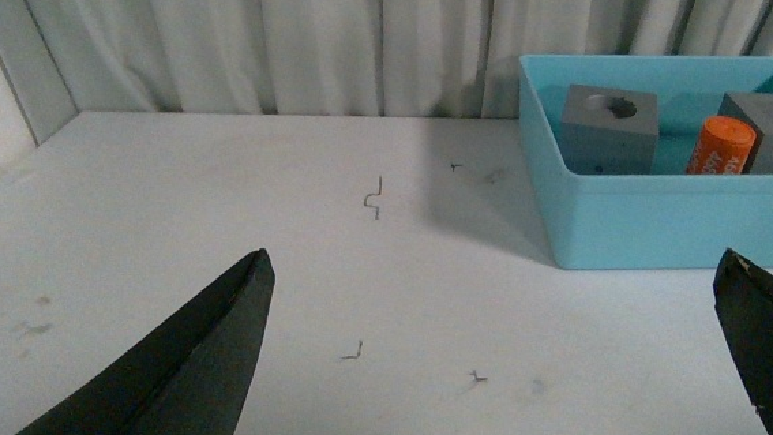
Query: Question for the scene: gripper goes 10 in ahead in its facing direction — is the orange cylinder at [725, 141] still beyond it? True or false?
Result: true
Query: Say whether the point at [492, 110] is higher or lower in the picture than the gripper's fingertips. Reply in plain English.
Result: In the picture, the point at [492, 110] appears higher than the gripper's fingertips.
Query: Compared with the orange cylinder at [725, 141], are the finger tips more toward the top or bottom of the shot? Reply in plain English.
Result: The finger tips are nearer the bottom of the shot than the orange cylinder at [725, 141].
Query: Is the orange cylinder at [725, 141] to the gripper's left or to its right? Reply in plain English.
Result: The orange cylinder at [725, 141] lies to the gripper's right.
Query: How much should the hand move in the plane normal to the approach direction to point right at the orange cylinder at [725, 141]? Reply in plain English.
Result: Aligning the claw with the orange cylinder at [725, 141] in the gripper's own frame takes 9.4 in right and 6.3 in down.
